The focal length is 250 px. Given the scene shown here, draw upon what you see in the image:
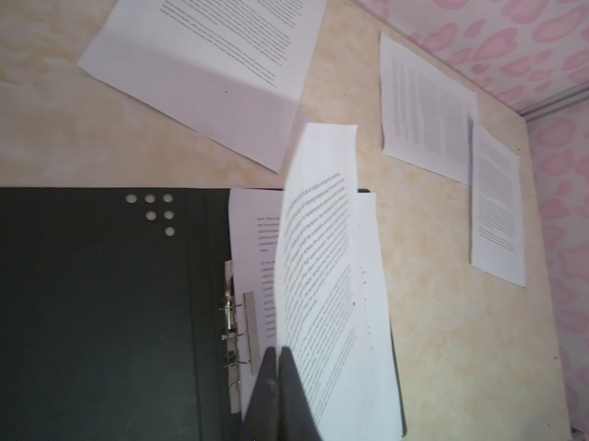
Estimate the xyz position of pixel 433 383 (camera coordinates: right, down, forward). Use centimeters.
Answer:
(19.9, 22.1, 37.4)

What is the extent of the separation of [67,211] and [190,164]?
10.5cm

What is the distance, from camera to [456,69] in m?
0.59

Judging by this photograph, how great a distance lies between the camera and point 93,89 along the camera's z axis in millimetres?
206

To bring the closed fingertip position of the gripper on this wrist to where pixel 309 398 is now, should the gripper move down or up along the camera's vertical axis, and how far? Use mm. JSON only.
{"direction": "down", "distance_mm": 61}

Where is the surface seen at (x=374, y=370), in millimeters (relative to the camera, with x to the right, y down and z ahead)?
(100, 178, 320)

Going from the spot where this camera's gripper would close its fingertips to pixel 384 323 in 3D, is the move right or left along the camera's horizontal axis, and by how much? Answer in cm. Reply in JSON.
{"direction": "right", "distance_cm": 12.5}

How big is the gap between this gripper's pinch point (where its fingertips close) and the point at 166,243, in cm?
16.7

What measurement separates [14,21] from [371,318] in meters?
0.45

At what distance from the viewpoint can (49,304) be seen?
17.0 cm

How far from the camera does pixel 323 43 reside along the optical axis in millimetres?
362

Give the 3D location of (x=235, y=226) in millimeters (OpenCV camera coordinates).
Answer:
(-62, 6, 251)

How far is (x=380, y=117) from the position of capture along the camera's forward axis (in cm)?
40.3

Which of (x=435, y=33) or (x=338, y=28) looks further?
(x=435, y=33)

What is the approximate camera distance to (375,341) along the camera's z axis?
0.33m

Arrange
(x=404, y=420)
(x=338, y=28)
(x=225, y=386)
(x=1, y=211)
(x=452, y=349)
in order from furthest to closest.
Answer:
(x=452, y=349)
(x=338, y=28)
(x=404, y=420)
(x=225, y=386)
(x=1, y=211)

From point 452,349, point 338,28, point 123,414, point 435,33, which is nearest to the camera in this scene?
point 123,414

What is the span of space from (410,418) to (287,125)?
39.5 centimetres

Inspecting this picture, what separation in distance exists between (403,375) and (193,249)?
1.050 feet

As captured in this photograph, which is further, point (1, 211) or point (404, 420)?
point (404, 420)

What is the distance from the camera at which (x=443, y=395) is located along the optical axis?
0.38 meters

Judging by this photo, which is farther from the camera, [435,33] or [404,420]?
[435,33]

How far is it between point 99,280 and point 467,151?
24.81 inches

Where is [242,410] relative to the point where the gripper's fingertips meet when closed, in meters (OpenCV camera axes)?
(-0.042, 0.117, 0.137)

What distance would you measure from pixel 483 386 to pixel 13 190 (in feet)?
2.13

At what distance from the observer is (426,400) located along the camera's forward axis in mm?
363

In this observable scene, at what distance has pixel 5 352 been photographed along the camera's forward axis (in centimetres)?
15.5
